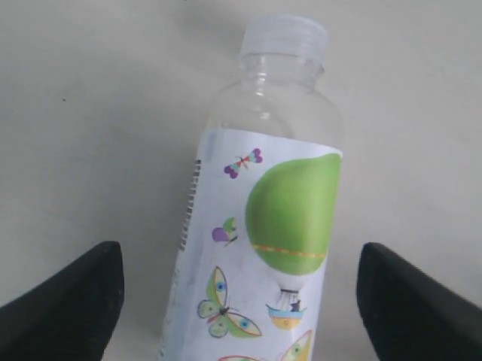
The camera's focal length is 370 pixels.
Does the hand's line of travel pass the bottle at column 245, row 298 at a distance of 0.7 cm or less? Answer: No
How far should I advance the hand so its fingertips are level with the bottle at column 245, row 298, in centimeters? Tell me briefly. Answer: 0.7 cm.
